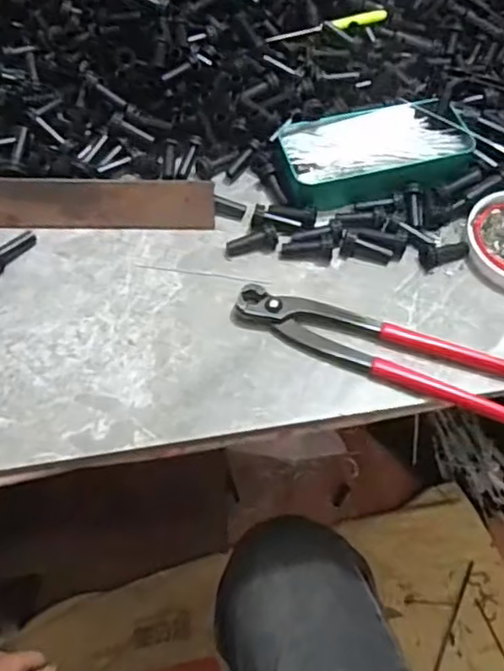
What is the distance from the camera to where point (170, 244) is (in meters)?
0.496

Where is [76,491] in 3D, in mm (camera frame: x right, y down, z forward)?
(-287, 251, 1126)

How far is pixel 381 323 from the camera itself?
45.2 centimetres

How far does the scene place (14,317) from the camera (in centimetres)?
46.2

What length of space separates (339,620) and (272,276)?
0.268 m

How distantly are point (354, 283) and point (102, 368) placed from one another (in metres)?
0.187

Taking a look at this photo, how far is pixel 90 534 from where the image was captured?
3.769ft

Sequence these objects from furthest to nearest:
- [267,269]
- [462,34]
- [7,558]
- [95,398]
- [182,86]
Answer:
[7,558], [462,34], [182,86], [267,269], [95,398]

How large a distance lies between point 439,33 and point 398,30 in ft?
0.144

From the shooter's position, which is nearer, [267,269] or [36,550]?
[267,269]

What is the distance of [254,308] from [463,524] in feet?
2.906

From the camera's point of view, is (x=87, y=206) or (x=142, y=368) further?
(x=87, y=206)

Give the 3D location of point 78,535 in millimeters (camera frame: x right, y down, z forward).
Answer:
(-284, 324, 1137)

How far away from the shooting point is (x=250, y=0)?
22.61 inches

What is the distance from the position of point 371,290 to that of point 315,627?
25.8 cm

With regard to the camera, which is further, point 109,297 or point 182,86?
point 182,86

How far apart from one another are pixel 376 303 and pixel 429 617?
2.736ft

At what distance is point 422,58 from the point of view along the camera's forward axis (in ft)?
1.911

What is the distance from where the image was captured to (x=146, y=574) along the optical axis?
1188 millimetres

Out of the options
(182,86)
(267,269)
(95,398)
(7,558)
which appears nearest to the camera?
(95,398)

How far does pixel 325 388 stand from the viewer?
0.441 metres

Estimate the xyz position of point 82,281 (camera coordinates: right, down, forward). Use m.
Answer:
(-0.122, -0.040, 0.479)

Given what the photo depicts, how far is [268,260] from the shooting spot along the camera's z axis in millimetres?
490
